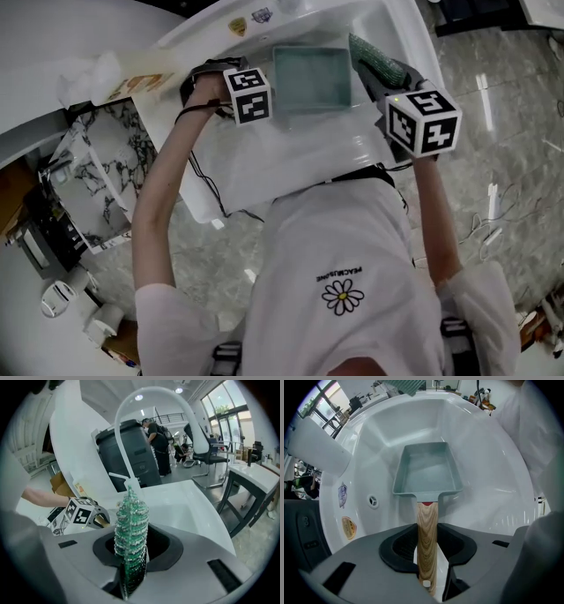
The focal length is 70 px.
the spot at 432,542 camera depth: 8.7 centimeters.
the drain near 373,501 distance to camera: 10.3 centimeters.
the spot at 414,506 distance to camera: 19.8 centimeters.
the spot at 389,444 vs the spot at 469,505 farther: The spot at 389,444.
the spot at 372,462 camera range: 12.7 centimeters.
